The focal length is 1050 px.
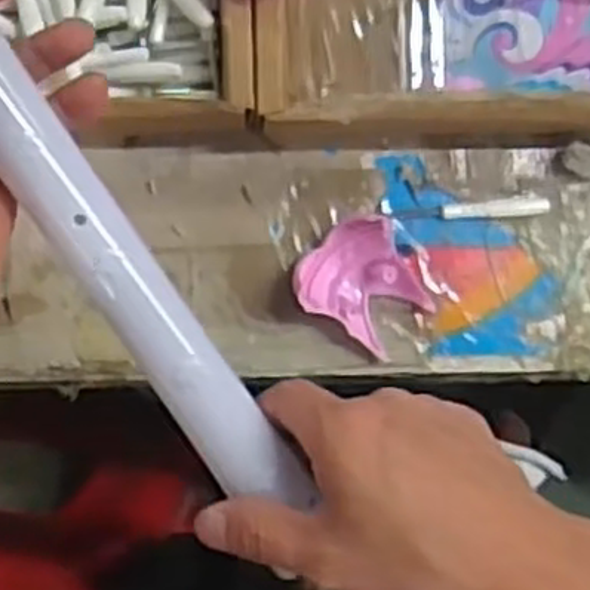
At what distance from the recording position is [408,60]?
482mm

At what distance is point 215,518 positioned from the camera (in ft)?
1.30

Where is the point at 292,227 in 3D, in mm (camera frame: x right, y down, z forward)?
(-1, -34, 513)

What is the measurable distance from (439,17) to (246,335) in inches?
6.94

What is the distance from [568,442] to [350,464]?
0.91m

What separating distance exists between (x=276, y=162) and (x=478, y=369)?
142 mm

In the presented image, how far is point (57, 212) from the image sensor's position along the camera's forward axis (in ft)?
1.23

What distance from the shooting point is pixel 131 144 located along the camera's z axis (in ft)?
1.65

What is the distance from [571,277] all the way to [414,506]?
201mm

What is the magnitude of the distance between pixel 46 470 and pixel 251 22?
90.8 centimetres

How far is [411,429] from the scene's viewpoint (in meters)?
0.38

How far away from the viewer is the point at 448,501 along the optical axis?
14.29 inches

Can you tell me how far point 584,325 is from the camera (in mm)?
519

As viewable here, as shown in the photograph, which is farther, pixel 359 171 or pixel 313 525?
pixel 359 171

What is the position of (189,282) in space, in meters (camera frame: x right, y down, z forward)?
(-0.052, -0.007, 0.508)

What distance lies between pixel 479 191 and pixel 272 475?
0.19 m

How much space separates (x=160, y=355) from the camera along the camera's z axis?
0.39 m

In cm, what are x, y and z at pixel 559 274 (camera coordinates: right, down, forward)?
(13.0, -1.0, 51.7)

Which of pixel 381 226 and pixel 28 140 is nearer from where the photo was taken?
pixel 28 140

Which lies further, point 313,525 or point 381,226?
point 381,226

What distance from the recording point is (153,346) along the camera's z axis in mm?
391
